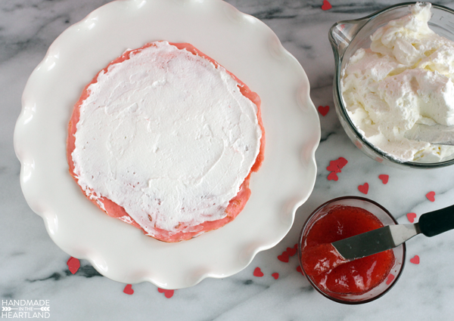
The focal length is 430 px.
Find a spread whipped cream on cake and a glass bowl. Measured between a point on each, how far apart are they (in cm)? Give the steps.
Spread whipped cream on cake: pixel (166, 140), depth ≈ 38.6 cm
Glass bowl: pixel (396, 251), depth ≈ 39.6 cm
Offset across the image ≈ 23.1 cm
Depth offset = 39.6 − 38.6 = 1.0 cm
Straight-line distance = √(offset across the image² + depth offset²) = √(23.1² + 1.0²) = 23.1 cm
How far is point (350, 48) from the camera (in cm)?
40.0
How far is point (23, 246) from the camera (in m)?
0.423
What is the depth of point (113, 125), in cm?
38.5
